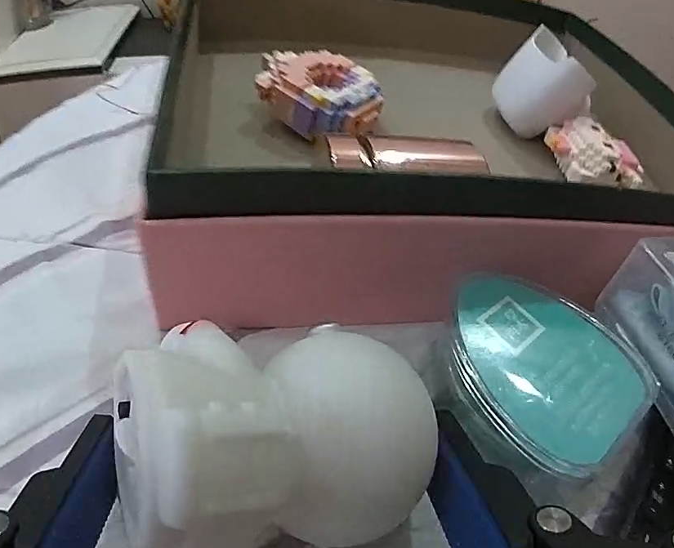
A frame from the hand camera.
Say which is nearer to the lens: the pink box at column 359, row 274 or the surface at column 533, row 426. Looks like the surface at column 533, row 426.
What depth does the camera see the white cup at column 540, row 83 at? Approximately 23.8 cm.
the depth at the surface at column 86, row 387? Around 13.0 cm.
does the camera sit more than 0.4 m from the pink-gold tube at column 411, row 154 No.
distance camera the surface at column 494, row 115 Depth: 28.1 cm.
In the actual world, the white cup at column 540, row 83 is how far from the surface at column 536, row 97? That's roughly 0.8 cm.
